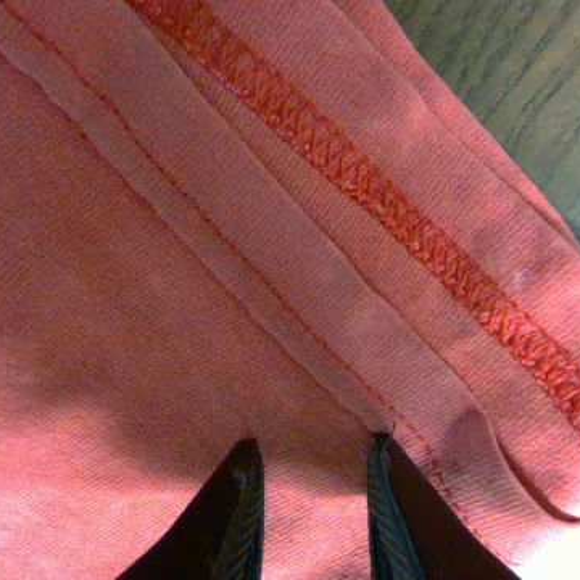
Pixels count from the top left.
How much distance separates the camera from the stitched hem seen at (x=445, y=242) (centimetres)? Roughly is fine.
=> About 9 centimetres
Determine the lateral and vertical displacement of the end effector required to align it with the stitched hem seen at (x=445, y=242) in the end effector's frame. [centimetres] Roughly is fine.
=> Right: 2 centimetres, then up: 4 centimetres
